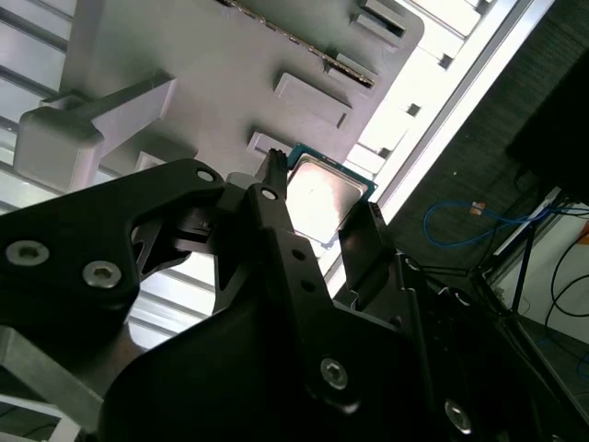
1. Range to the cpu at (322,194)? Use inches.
roughly 5.8 in
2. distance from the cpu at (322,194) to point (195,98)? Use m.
roughly 0.171 m
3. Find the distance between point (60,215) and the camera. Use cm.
roughly 7.3 cm
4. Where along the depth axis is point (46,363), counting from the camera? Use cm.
roughly 6.0 cm
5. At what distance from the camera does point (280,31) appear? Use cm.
roughly 24.5 cm
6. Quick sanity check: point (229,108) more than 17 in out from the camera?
no
